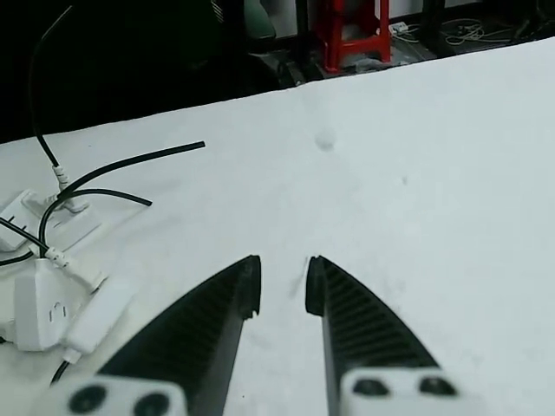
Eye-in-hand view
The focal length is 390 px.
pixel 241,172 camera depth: 35.5 centimeters
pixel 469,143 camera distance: 35.2 centimeters
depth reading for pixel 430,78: 43.1 centimeters
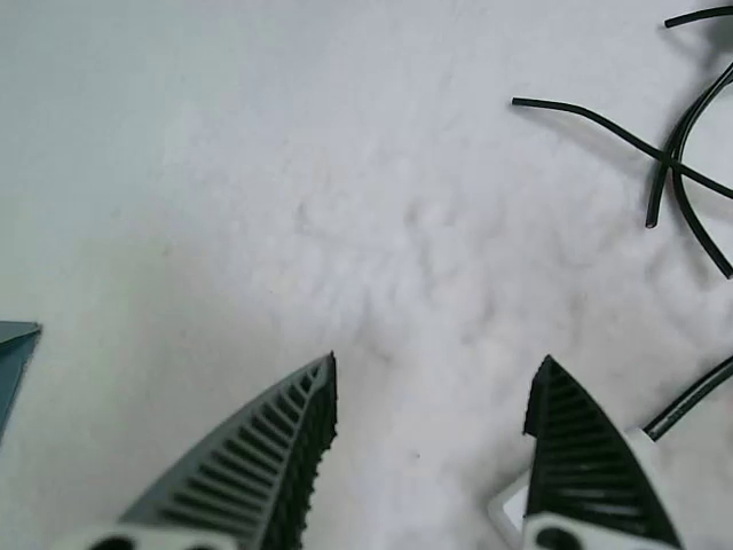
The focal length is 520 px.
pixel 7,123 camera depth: 28.4 centimeters
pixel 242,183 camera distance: 24.5 centimeters
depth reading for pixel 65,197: 25.5 centimeters
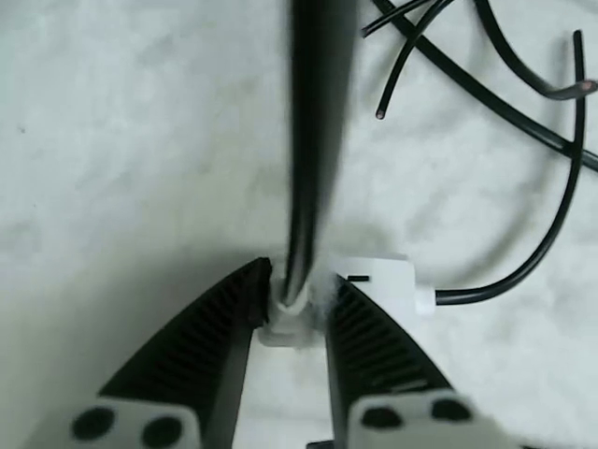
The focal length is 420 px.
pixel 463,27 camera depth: 16.0 centimeters
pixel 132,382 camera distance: 8.4 centimeters
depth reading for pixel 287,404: 14.2 centimeters
